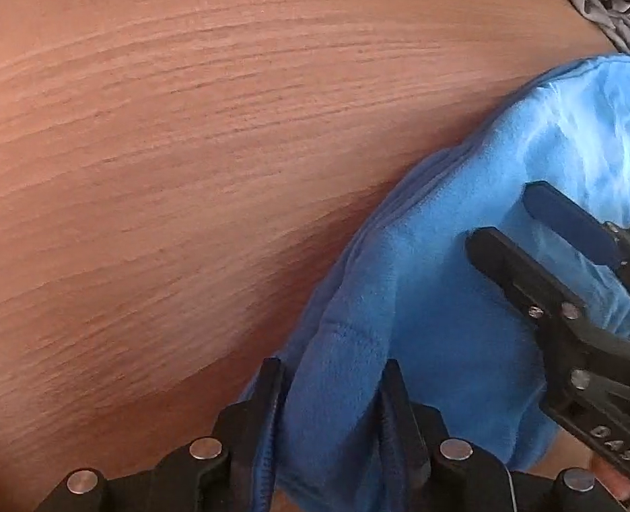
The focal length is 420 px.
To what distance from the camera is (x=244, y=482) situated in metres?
0.071

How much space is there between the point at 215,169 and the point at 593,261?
0.175 m

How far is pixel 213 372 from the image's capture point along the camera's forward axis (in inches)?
5.07

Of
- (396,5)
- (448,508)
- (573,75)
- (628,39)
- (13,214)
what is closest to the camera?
(448,508)

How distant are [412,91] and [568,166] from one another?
0.103 metres

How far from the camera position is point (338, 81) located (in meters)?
0.168

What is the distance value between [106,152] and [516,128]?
0.569 ft

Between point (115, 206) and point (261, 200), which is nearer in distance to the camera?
point (115, 206)

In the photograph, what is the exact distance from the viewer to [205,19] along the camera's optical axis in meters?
0.143

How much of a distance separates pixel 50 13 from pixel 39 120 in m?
0.048

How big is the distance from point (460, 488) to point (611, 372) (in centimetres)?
10.1

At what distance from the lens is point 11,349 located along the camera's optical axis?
0.327 ft

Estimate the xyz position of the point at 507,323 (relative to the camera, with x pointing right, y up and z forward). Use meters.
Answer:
(0.077, -0.027, 0.152)

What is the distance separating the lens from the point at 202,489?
6.8cm

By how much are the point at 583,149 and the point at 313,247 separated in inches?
8.38

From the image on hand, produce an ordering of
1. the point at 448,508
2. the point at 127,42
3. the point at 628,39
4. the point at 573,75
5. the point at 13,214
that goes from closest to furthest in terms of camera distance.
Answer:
1. the point at 448,508
2. the point at 13,214
3. the point at 127,42
4. the point at 573,75
5. the point at 628,39

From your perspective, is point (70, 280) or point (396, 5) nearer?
point (70, 280)

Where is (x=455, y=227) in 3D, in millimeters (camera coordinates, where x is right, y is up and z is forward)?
(52, 11, 148)

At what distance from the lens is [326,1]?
0.172 metres

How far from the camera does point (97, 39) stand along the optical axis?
0.123 meters

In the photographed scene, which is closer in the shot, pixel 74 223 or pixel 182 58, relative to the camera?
pixel 74 223

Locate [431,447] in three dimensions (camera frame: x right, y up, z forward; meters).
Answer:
(0.025, -0.041, 0.080)

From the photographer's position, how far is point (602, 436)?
107 mm
